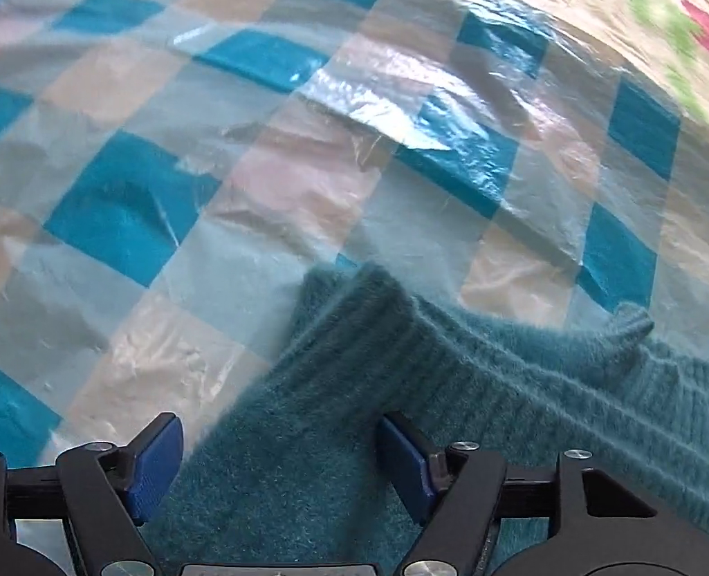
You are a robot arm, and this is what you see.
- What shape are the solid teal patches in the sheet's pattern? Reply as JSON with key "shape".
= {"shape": "square"}
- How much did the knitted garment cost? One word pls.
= Unknown
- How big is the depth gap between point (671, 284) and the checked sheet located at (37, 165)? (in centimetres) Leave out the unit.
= 7.3
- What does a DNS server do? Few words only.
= Translates domain names to IP addresses.
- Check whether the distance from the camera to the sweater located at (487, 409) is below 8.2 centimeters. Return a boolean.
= False
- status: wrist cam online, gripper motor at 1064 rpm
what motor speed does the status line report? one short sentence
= The gripper motor is at 1064 rpm.
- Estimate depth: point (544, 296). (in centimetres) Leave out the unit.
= 23.1
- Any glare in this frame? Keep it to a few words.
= Yes, on the shiny plastic sheet.
